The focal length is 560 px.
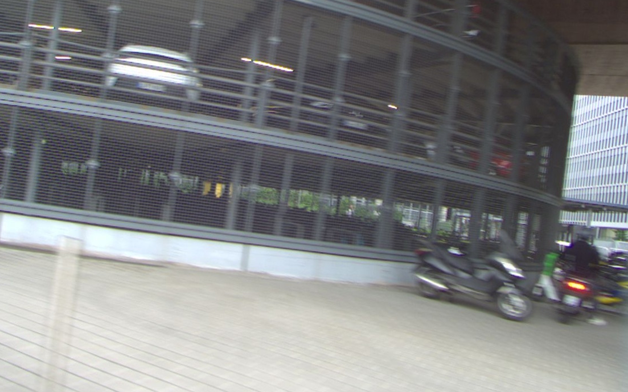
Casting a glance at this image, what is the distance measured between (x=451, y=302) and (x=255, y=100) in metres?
4.94

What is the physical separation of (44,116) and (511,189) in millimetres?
10508

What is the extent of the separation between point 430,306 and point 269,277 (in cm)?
274

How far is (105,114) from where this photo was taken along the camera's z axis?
915cm

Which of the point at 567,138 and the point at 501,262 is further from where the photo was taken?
the point at 567,138

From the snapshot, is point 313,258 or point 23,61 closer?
point 23,61

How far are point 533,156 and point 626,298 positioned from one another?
12.8 ft

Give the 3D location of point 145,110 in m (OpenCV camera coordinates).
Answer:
(-2.98, -1.46, 9.59)

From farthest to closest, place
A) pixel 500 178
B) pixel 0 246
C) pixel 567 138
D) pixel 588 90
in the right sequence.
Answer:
pixel 588 90 → pixel 567 138 → pixel 500 178 → pixel 0 246

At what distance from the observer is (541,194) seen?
610 inches

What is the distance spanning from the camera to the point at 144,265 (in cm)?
926

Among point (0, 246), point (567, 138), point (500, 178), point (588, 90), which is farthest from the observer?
point (588, 90)

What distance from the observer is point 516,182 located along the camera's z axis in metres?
14.1

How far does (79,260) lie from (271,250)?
11.2 ft

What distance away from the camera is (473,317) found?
929 centimetres

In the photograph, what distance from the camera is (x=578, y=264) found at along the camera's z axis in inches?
411

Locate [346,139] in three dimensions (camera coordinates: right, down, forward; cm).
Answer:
(63, -113, 1172)

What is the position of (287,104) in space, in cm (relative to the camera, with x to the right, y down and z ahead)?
(-53, -164, 1050)

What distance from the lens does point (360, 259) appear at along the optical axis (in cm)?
1110

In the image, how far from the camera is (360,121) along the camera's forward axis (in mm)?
11154

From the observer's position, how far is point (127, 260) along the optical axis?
30.5 feet

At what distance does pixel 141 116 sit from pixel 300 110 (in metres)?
3.01

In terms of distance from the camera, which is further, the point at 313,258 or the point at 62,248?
the point at 313,258
